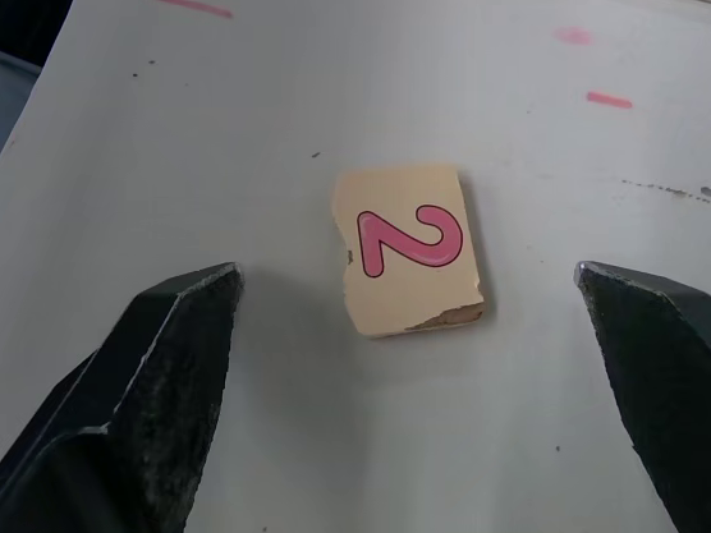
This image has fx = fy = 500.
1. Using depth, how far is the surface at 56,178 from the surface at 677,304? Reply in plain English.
The distance of the surface at 56,178 from the surface at 677,304 is about 121 mm.
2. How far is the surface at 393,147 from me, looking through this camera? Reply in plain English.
The camera sees the surface at 393,147 at a depth of 115 mm.
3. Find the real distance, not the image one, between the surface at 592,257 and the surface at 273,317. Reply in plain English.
The surface at 592,257 and the surface at 273,317 sit about 70 mm from each other.
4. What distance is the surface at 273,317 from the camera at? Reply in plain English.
The depth of the surface at 273,317 is 103 mm.
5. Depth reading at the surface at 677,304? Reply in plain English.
The camera sees the surface at 677,304 at a depth of 72 mm.
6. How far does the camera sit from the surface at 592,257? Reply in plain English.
The image puts the surface at 592,257 at a depth of 109 mm.
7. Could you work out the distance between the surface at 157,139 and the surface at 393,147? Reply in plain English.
The surface at 393,147 lies at a distance from the surface at 157,139 of about 53 mm.
